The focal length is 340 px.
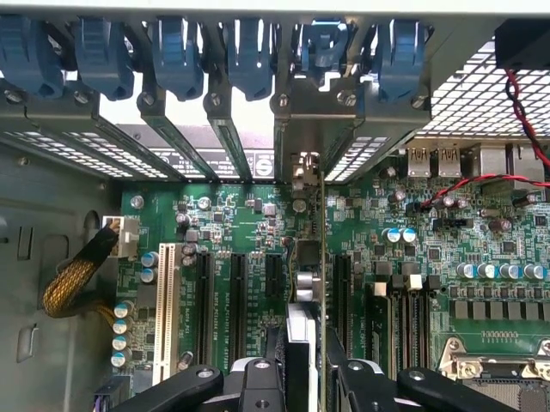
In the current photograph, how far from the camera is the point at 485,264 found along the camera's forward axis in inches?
7.89

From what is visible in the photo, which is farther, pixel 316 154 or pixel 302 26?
pixel 316 154

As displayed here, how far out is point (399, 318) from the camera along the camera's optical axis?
199 millimetres

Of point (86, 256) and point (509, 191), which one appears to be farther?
point (509, 191)

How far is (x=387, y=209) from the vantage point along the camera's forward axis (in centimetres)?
21.0

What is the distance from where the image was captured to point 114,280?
20.7 centimetres

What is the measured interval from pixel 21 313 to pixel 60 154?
6.9 centimetres

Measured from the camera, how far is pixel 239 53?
87 mm

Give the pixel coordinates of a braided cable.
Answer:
(77, 278)

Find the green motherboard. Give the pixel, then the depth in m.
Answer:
[249, 222], 0.209 m

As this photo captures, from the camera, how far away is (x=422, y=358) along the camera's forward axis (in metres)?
0.198

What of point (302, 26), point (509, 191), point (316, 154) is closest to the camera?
point (302, 26)

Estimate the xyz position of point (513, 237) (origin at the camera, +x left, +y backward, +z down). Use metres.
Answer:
(-0.148, -0.207, 0.017)

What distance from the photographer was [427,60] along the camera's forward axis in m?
0.101

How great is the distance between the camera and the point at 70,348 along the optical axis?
0.172 metres

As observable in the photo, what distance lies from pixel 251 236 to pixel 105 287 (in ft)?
0.299

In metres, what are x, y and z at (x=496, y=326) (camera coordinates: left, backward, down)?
(-0.134, -0.201, 0.070)

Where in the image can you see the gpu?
[321,257]

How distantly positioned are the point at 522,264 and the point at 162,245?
21.8cm

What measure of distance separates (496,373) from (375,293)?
0.300 feet
